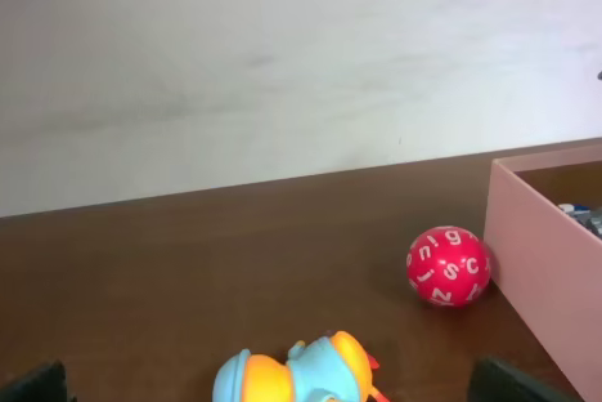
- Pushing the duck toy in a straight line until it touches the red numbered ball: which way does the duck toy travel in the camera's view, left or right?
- Right
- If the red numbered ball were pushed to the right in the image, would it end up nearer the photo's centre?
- No
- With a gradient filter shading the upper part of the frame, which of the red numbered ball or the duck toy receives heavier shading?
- The red numbered ball
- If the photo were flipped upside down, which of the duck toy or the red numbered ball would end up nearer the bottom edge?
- The red numbered ball
